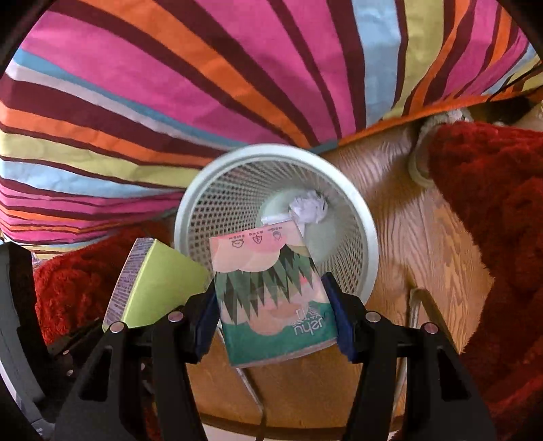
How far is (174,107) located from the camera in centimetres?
11.2

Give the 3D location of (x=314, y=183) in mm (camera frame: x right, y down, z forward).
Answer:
(60, -62, 315)

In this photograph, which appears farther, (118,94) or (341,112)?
(341,112)

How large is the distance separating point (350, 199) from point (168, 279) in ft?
0.577

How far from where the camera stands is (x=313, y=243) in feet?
1.397

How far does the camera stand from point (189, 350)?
0.201 feet

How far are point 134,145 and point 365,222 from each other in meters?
0.223

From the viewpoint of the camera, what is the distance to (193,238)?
0.282 metres

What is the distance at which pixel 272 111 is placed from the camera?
0.514ft

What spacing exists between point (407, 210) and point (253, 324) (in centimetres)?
41.8

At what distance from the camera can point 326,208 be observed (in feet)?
1.216

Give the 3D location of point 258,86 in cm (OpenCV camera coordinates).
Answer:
(-1.2, -9.3, 11.9)

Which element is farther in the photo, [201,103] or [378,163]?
[378,163]

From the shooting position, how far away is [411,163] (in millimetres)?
348

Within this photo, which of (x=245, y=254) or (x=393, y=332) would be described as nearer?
(x=393, y=332)

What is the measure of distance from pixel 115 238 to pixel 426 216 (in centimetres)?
61.1

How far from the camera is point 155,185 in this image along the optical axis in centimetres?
21.0

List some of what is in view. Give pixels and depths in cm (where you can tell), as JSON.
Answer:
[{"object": "crumpled paper", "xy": [309, 209], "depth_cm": 37.2}, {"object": "red rug", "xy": [492, 204]}, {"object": "wood floor", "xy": [424, 244], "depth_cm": 37.4}, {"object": "tissue pack", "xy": [272, 299], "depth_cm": 9.4}]
